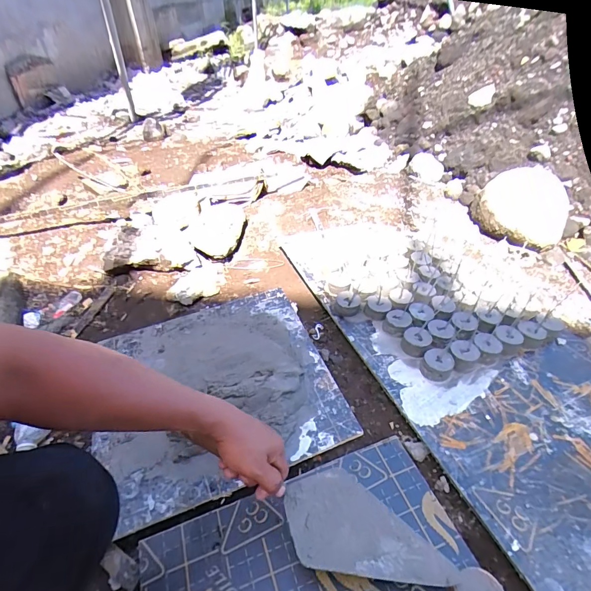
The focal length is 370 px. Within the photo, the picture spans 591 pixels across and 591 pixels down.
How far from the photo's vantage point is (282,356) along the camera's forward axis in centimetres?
76.0

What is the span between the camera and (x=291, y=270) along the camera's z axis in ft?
3.37

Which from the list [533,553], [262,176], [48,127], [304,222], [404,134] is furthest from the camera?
[48,127]

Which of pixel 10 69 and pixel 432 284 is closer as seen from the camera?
pixel 432 284

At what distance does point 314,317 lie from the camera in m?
0.88

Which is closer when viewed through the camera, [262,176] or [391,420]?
[391,420]

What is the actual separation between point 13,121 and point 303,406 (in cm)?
243.4

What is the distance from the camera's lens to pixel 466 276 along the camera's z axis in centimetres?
91.0

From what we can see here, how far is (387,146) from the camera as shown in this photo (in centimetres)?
182.9

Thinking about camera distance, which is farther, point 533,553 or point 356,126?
point 356,126

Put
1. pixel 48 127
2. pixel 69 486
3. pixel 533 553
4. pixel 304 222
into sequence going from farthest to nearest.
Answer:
pixel 48 127 → pixel 304 222 → pixel 533 553 → pixel 69 486

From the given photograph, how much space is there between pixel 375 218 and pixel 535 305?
52.6 centimetres

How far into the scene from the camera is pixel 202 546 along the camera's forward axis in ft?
1.70

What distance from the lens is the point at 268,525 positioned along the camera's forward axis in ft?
1.75

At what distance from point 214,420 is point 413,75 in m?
2.69

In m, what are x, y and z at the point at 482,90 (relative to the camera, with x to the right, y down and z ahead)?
(0.860, -0.940, 1.700)

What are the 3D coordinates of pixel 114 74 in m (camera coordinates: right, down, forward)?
(-1.101, -1.346, 2.254)

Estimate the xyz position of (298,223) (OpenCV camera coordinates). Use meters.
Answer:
(0.010, -0.228, 1.165)

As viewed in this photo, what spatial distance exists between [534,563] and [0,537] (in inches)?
22.96

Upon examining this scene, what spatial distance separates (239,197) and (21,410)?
1.03 meters

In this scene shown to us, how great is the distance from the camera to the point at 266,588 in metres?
0.48

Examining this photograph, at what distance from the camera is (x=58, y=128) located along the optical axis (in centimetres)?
214.5

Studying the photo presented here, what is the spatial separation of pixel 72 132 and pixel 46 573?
2.40 meters
